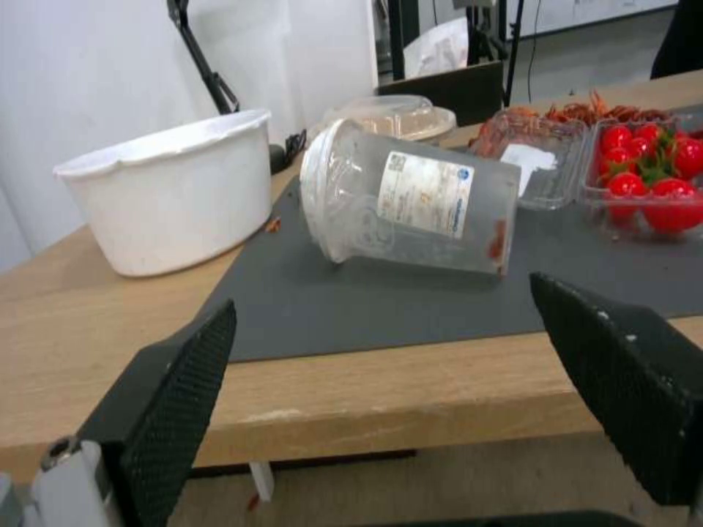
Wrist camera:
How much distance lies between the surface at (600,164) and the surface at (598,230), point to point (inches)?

roughly 3.2 inches

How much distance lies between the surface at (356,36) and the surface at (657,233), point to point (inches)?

roughly 22.5 inches

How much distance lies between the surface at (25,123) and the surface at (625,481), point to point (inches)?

roughly 63.6 inches

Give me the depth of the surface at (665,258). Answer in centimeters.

roughly 23.6 centimeters

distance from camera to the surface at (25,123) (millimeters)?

roughly 816 millimeters

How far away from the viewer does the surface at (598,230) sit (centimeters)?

roughly 27.9 centimeters

